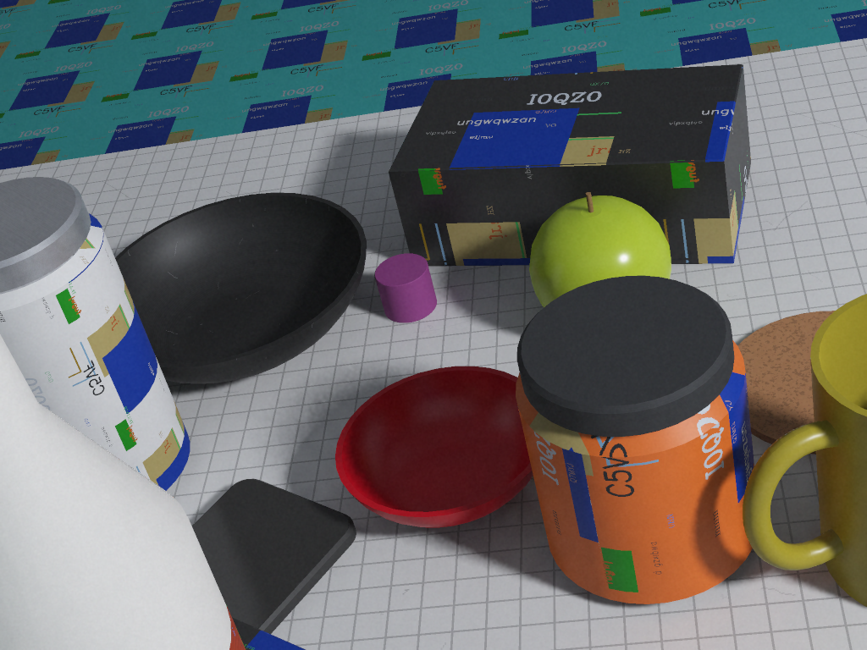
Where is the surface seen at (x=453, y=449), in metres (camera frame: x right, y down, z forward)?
(0.009, 0.057, 0.662)

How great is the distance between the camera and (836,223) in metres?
0.745

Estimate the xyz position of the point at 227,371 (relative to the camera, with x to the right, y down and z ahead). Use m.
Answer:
(-0.100, 0.023, 0.701)

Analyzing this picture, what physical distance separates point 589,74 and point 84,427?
1.111ft

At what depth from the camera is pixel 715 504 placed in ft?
1.780

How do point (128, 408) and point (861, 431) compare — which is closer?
point (861, 431)

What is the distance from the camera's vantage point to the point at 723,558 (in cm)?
56.1

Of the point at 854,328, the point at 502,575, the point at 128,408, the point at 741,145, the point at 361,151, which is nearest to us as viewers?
the point at 854,328

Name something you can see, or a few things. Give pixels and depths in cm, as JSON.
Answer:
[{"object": "box", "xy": [570, 147], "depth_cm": 73.5}]

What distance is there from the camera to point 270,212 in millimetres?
810

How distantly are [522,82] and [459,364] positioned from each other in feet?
0.585

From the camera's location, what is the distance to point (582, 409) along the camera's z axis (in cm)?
51.5

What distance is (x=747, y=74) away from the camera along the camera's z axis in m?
0.882

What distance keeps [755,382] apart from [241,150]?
0.414 meters

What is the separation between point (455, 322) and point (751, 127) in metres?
0.224

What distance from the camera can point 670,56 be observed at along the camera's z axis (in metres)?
2.425

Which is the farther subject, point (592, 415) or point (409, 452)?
point (409, 452)

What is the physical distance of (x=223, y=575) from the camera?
2.044ft
